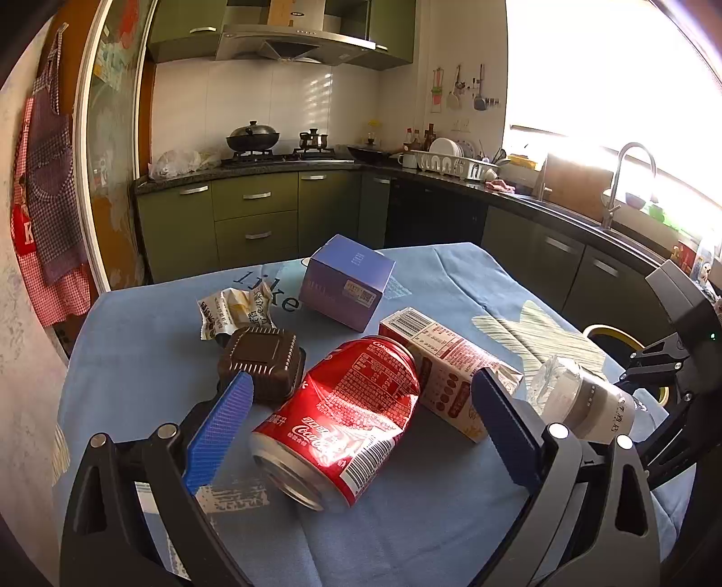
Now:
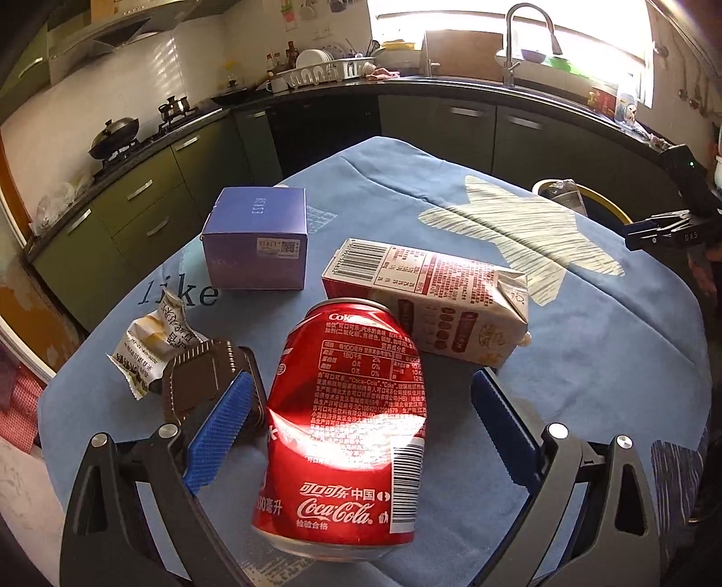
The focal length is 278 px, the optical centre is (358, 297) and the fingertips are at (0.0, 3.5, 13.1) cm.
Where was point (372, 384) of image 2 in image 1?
[379, 392]
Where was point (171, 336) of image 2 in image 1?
[252, 313]
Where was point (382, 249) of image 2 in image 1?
[428, 322]
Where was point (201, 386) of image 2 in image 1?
[261, 352]
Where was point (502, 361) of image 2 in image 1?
[481, 437]
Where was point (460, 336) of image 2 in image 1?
[456, 403]
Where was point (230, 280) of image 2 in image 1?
[314, 301]
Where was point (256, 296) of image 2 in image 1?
[326, 321]
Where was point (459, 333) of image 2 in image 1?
[456, 401]
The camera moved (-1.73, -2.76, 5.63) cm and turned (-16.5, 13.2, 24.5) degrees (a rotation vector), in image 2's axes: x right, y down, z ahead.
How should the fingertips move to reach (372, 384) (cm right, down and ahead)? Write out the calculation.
Same point in image 1: (379, 392)
Lens distortion: small
Corrected for the turn = (379, 392) rotated by (16.5, -13.2, -24.5) degrees = (336, 307)
Parallax in y = 307 - 384 = -77 px
Pixels from centre = 307 - 297 = 10 px
Depth = (focal length × move down - pixels from centre × move ahead) / parallax = (278 × (-2.76) - 10 × 5.63) / (-77) = (-767.28 - 56.3) / (-77) = -823.58 / (-77) = 10.7 cm
Right of the camera ≈ 0.6 cm
Down from the camera ≈ 3.5 cm
From the fingertips = (right, down, depth) - fingertips = (0.6, 3.5, 10.7) - (0.0, 3.5, 13.1) = (0.6, 0.0, -2.4) cm
Between the fingers? yes
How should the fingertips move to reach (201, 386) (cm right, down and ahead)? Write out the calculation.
Same point in image 1: (261, 352)
Lens distortion: too large to triangulate
Estimated depth ≈ 13.7 cm
Right of the camera ≈ -9.1 cm
Down from the camera ≈ 5.1 cm
From the fingertips = (right, down, depth) - fingertips = (-9.1, 5.1, 13.7) - (0.0, 3.5, 13.1) = (-9.1, 1.6, 0.6) cm
Between the fingers? no
